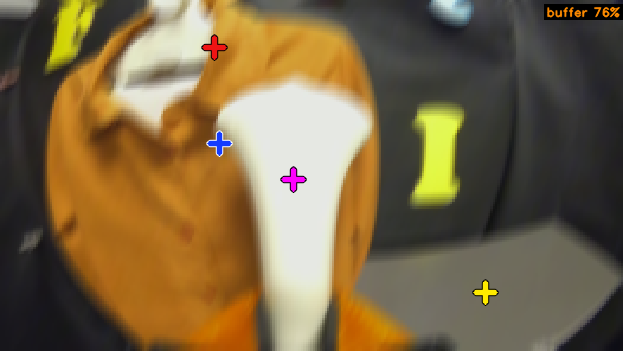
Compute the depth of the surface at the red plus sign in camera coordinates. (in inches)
Approximately 8.0 inches.
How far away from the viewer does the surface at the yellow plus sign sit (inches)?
Approximately 10.9 inches.
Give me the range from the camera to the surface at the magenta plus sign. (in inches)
Approximately 4.6 inches.
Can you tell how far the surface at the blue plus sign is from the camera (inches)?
Approximately 9.5 inches.
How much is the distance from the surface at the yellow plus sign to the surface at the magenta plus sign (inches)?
Approximately 14.1 inches.
